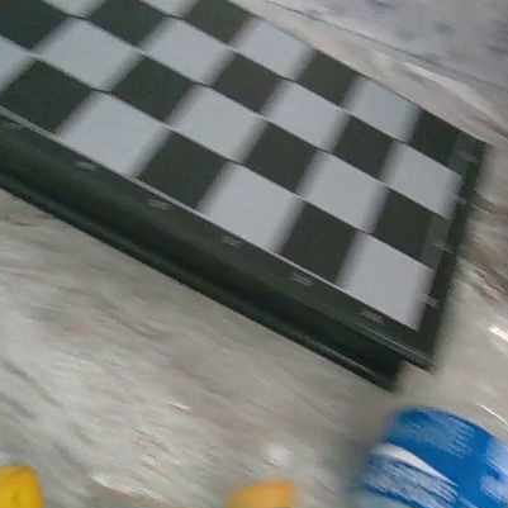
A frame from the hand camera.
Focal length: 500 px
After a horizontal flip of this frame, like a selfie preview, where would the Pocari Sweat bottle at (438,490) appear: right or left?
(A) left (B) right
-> A
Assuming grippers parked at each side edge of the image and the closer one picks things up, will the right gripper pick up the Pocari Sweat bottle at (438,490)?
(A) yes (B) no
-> A
